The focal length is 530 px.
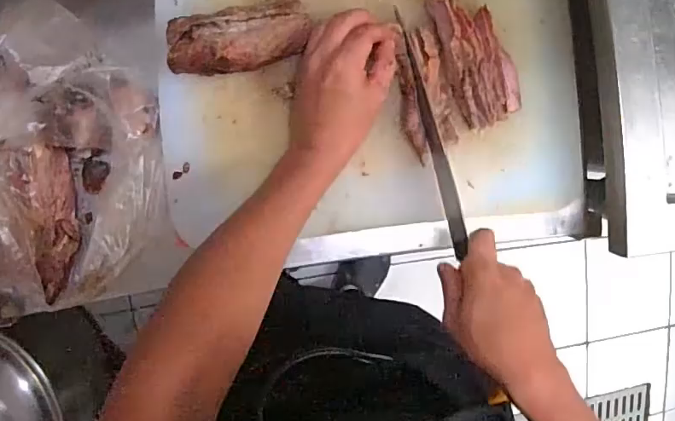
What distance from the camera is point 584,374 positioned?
1.33 m

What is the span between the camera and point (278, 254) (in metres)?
0.38

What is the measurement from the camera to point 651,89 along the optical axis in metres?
0.42

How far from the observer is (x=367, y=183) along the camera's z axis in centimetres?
47.5

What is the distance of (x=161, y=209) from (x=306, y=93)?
17.6 centimetres

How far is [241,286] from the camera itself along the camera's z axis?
13.68 inches

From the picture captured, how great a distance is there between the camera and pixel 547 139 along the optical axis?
49.0 centimetres

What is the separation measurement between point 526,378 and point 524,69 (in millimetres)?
292

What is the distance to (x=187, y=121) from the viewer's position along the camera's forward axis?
467 millimetres

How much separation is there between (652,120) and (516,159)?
0.14 m

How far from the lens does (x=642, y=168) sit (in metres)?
0.43

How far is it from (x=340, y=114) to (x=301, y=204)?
0.08 metres

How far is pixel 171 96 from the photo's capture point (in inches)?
18.27

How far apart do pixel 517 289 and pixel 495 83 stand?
0.19m

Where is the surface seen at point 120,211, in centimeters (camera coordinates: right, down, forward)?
(-19.0, -0.7, 43.5)

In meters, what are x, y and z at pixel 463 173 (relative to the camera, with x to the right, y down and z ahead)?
(0.115, -0.036, 0.477)

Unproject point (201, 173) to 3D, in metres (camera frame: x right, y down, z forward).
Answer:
(-0.124, -0.037, 0.472)
